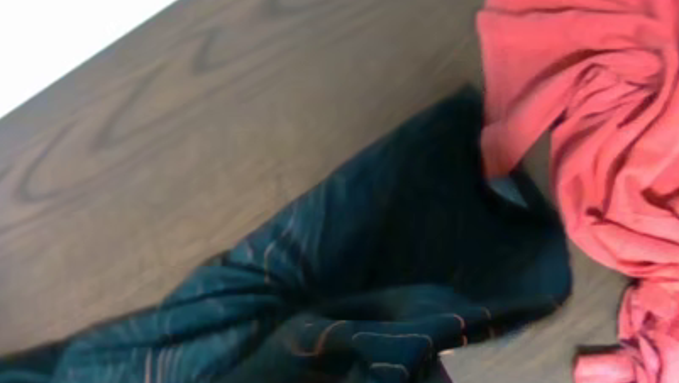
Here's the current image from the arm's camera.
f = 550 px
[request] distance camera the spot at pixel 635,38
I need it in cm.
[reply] It's about 42.2 cm away.
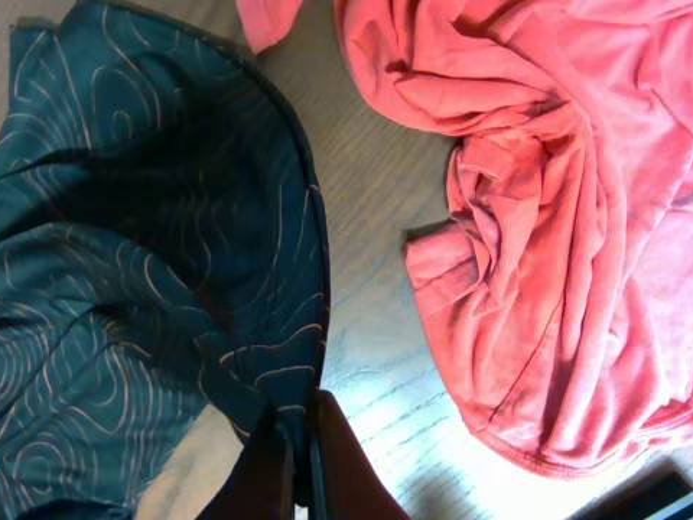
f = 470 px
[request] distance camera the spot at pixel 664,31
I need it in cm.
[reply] It's about 28.4 cm away.
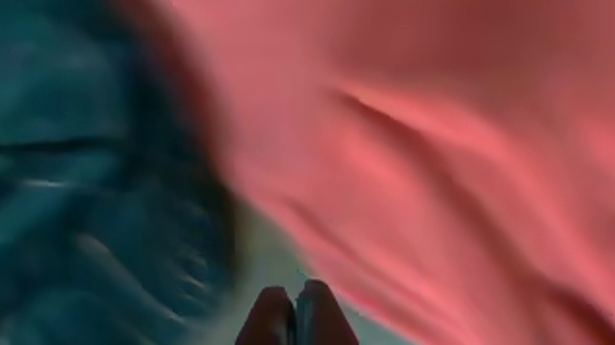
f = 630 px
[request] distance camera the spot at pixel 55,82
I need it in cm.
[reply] It's about 25.9 cm away.
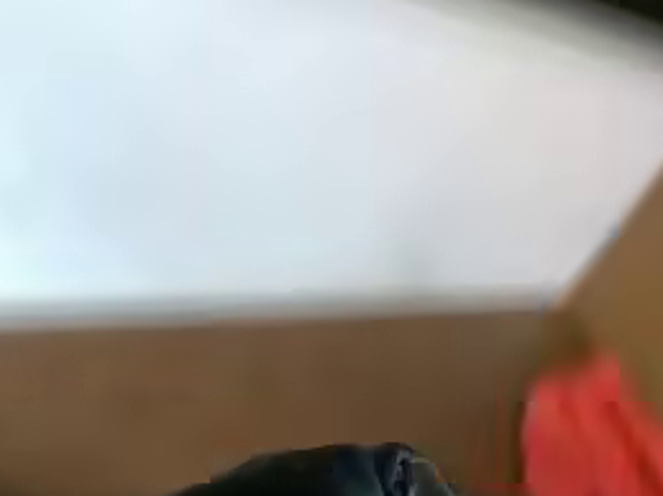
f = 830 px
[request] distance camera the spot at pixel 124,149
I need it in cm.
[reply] It's about 65.0 cm away.
